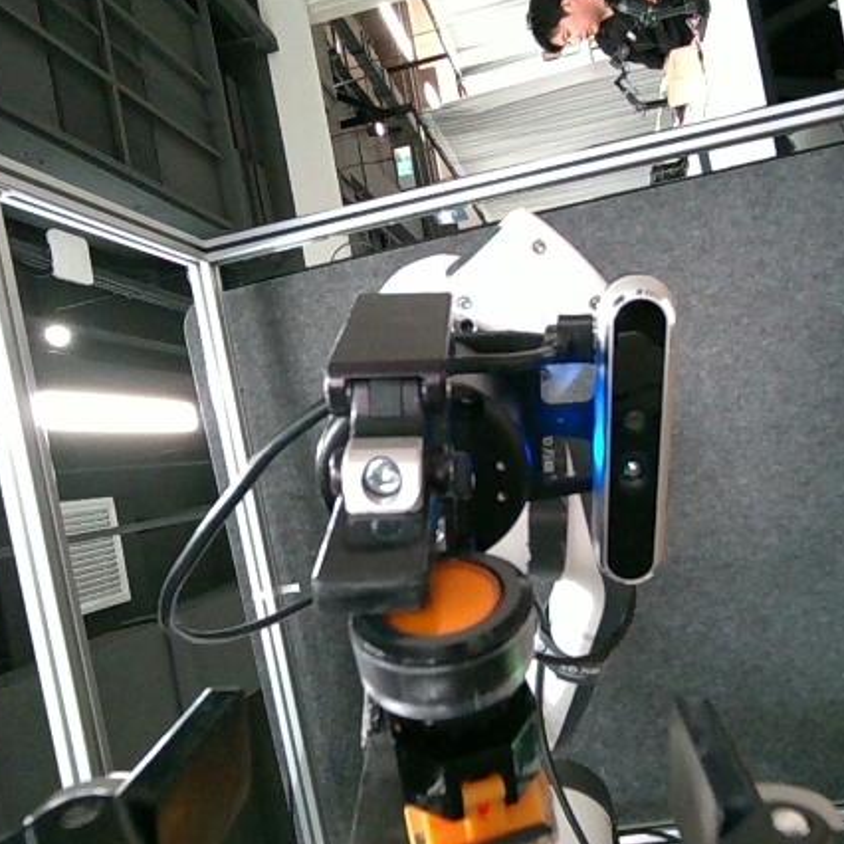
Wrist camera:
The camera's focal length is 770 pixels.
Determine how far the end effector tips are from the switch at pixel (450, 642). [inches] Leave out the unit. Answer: 1.1
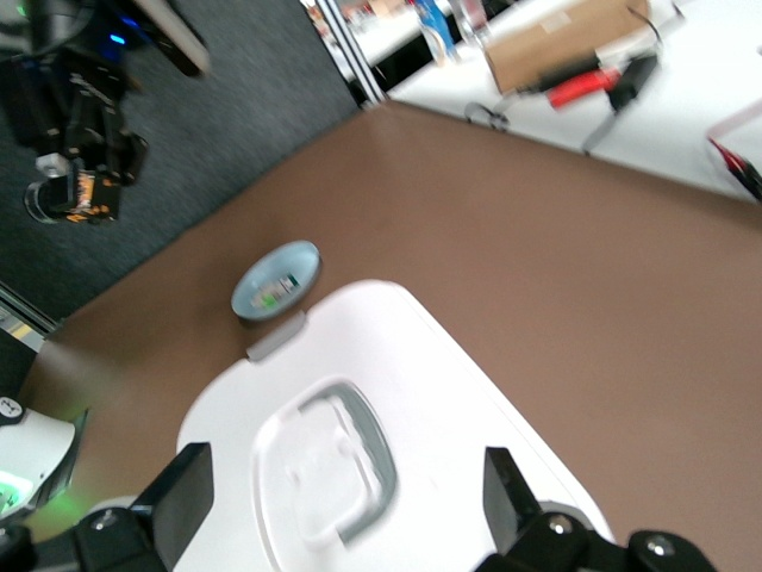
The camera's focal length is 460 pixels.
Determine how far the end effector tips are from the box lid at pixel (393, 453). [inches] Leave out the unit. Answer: 4.8
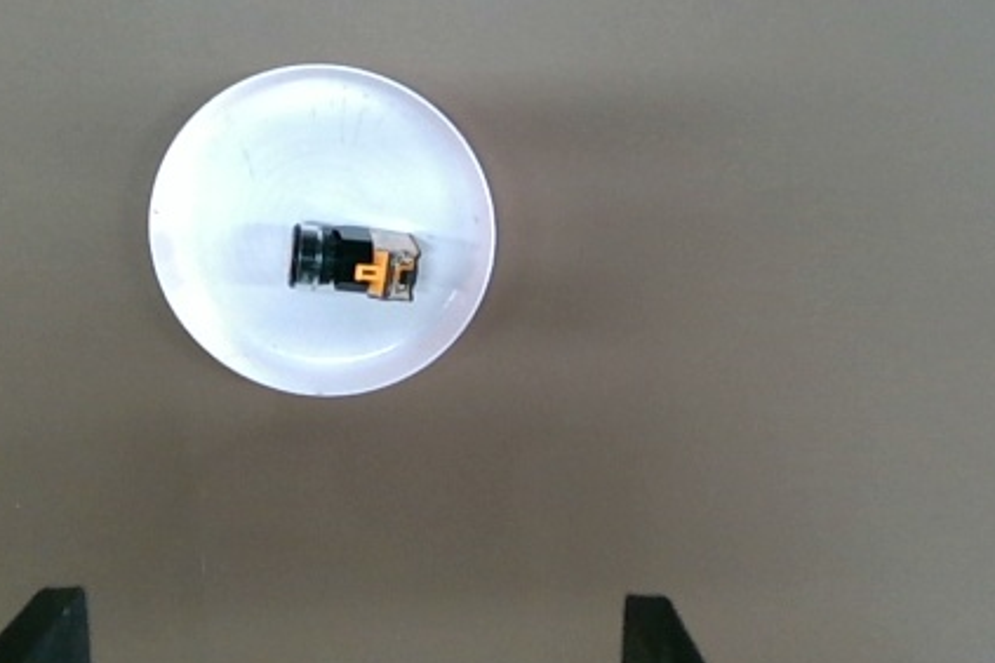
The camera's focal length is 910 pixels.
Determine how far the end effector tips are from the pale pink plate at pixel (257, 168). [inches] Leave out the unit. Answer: 14.0
